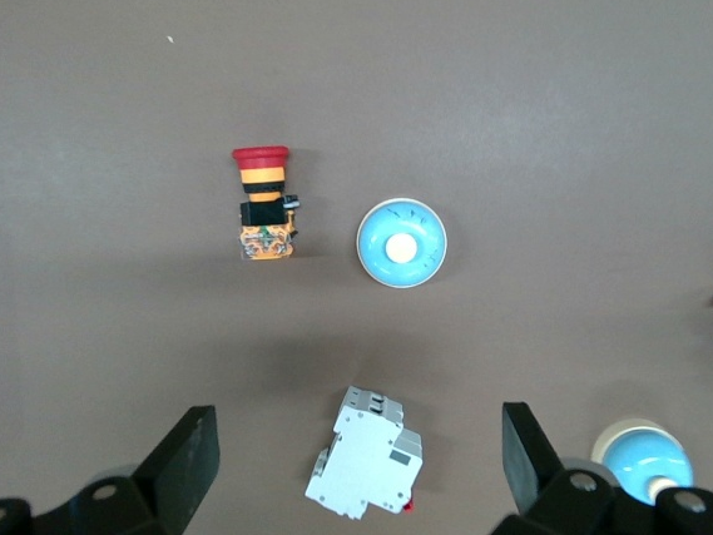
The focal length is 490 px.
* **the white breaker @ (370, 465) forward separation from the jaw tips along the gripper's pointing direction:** 16 centimetres
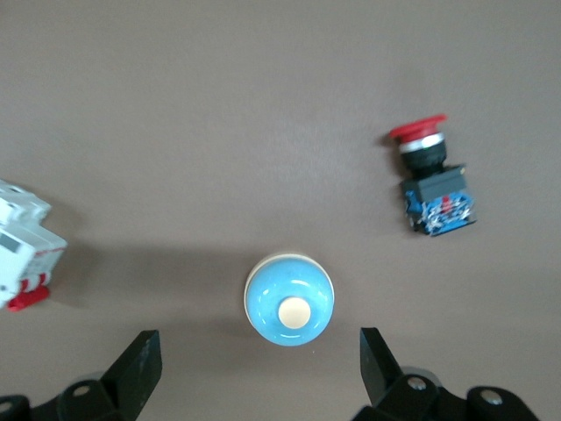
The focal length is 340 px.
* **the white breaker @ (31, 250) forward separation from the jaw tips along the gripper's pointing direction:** 4 centimetres
